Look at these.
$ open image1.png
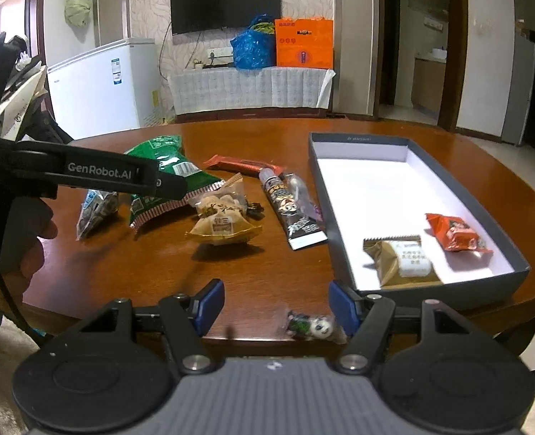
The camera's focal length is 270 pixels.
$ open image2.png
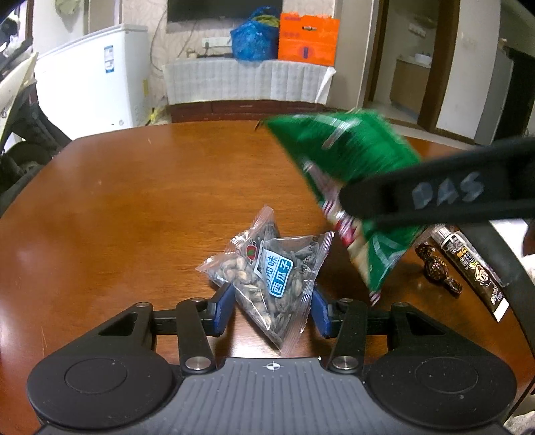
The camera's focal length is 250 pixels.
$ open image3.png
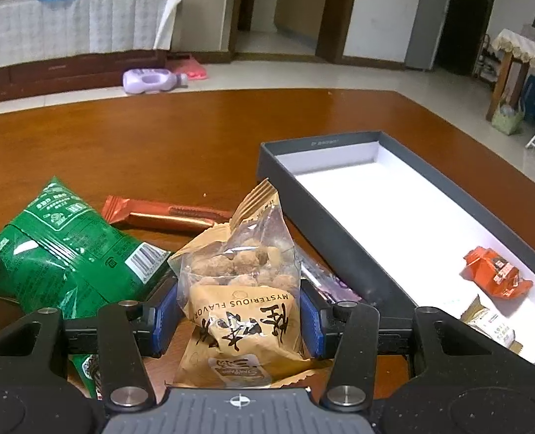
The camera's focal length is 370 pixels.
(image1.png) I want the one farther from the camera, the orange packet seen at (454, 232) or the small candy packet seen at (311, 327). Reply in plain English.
The orange packet, I'd say.
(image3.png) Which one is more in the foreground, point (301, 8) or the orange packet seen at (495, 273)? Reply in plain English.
Pretty sure it's the orange packet seen at (495, 273).
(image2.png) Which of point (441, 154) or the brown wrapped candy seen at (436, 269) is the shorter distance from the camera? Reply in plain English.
It looks like the brown wrapped candy seen at (436, 269) is nearer.
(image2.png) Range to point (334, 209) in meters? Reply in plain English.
I'd estimate 0.152 m.
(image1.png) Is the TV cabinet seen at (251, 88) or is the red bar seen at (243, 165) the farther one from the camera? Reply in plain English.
It would be the TV cabinet.
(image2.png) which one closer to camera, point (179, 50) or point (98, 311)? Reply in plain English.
Point (98, 311) is closer.
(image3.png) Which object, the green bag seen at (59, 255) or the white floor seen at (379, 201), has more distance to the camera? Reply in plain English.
The white floor is deeper.
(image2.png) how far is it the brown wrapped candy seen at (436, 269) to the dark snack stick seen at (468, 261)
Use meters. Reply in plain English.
About 0.047 m.
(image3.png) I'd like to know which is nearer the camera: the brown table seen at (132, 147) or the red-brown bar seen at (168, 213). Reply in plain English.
Pretty sure it's the red-brown bar.
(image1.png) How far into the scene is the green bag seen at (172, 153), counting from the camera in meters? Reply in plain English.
Maybe 0.277 m.
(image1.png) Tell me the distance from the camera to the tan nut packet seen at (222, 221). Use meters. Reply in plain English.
About 0.219 m.
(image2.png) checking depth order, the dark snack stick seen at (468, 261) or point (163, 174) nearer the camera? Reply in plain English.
The dark snack stick seen at (468, 261).
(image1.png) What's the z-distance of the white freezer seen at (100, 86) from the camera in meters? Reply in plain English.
It's about 1.482 m away.
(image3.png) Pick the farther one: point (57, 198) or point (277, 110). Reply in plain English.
I'd go with point (277, 110).
